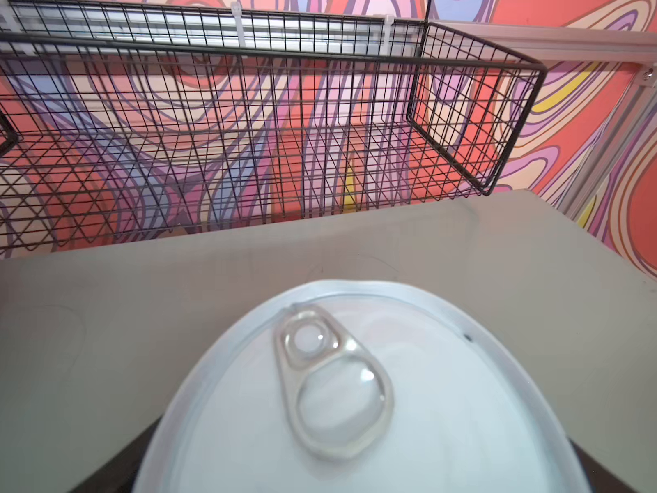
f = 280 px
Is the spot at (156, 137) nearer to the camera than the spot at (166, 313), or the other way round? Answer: spot at (166, 313)
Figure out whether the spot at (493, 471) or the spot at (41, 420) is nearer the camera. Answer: spot at (493, 471)
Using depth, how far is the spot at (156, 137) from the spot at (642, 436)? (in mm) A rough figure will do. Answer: 413
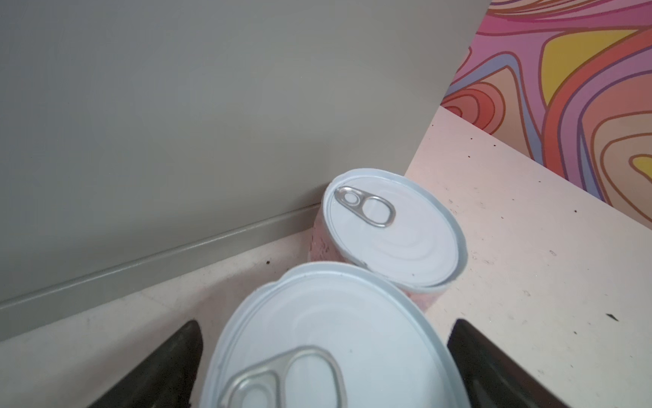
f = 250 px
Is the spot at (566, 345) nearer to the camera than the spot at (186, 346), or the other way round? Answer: spot at (186, 346)
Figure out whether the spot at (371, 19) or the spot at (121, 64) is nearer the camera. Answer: spot at (121, 64)
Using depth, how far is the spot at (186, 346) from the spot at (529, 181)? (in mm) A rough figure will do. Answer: 422
